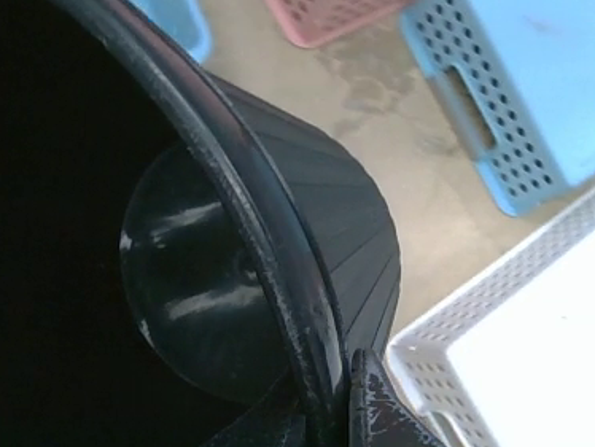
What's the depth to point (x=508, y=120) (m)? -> about 0.486 m
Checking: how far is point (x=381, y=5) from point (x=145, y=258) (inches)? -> about 14.3 in
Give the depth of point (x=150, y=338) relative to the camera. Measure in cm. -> about 23.2 cm
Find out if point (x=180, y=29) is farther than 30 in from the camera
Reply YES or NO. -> NO
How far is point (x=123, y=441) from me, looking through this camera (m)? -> about 0.199 m
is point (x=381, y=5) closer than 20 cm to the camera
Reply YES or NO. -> NO
